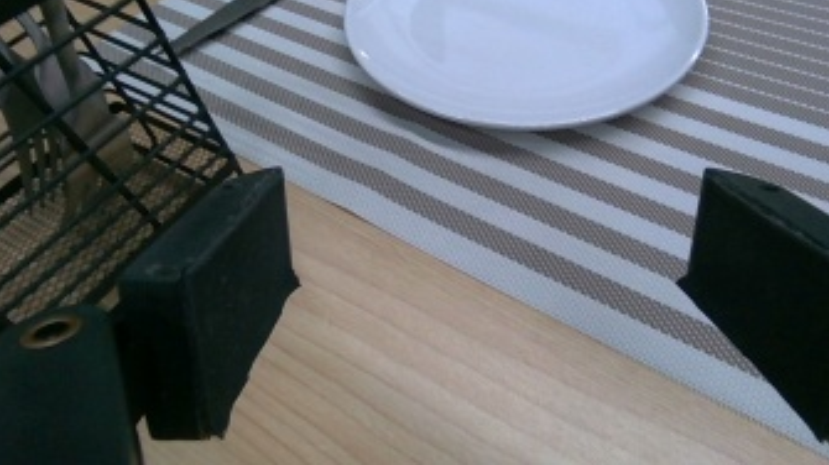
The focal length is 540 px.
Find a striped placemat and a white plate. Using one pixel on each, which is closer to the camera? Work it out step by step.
Striped placemat: at (812, 105), depth ≈ 26.4 cm
White plate: at (528, 16), depth ≈ 31.8 cm
Depths: 26.4 < 31.8
Answer: striped placemat
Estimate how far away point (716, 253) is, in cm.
9.0
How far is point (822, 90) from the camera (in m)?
0.270
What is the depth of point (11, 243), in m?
0.247
